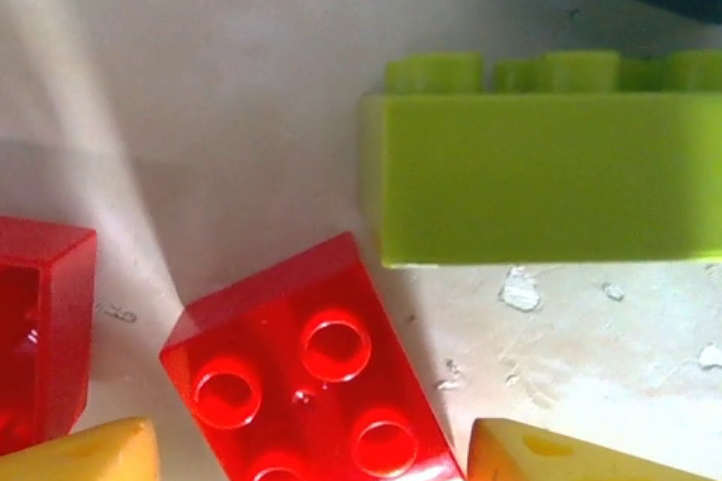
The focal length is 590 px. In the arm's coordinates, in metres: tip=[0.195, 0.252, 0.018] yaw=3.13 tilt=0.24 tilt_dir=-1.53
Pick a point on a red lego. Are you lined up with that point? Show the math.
Red lego: at (289, 369)
Going straight down, the gripper lands at: (315, 447)
Error right in the picture ~ -0.003 m
Error up in the picture ~ 0.016 m
Picture right, in the arm's axes = (cos(yaw), sin(yaw)) = (cos(3.13), sin(3.13)) = (-1.000, 0.012)
Picture up, in the arm's axes = (-sin(yaw), cos(yaw)) = (-0.012, -1.000)
Move = error right * picture right + error up * picture up = -0.003 * (-1.000, 0.012) + 0.016 * (-0.012, -1.000) = (0.003, -0.016) m
Goal = tip + move = (0.195, 0.252) + (0.003, -0.016) = (0.198, 0.236) m
Length of the move = sqrt(0.003**2 + (-0.016)**2) = 0.016 m
Lined up (within 0.02 m)? 0.016 < 0.02, so yes
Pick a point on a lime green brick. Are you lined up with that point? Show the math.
Lime green brick: at (599, 155)
Going straight down, the gripper lands at: (315, 447)
Error right in the picture ~ 0.032 m
Error up in the picture ~ 0.047 m
Picture right, in the arm's axes = (cos(yaw), sin(yaw)) = (cos(3.13), sin(3.13)) = (-1.000, 0.012)
Picture up, in the arm's axes = (-sin(yaw), cos(yaw)) = (-0.012, -1.000)
Move = error right * picture right + error up * picture up = 0.032 * (-1.000, 0.012) + 0.047 * (-0.012, -1.000) = (-0.033, -0.047) m
Goal = tip + move = (0.195, 0.252) + (-0.033, -0.047) = (0.162, 0.205) m
Length of the move = sqrt((-0.033)**2 + (-0.047)**2) = 0.057 m
Lined up (within 0.02 m)? 0.057 >= 0.02, so no
